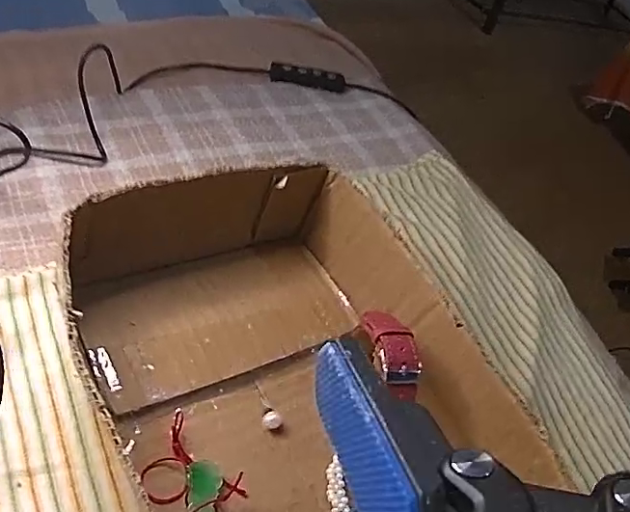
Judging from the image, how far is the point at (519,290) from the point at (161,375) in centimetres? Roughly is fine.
27 cm

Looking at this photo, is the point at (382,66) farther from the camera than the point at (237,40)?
Yep

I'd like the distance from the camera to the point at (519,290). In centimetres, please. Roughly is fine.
42 cm

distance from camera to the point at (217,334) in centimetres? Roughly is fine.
31 cm

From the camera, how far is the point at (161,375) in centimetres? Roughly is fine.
28 cm

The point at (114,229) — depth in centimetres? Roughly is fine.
29 cm

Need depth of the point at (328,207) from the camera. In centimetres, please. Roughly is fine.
36 cm

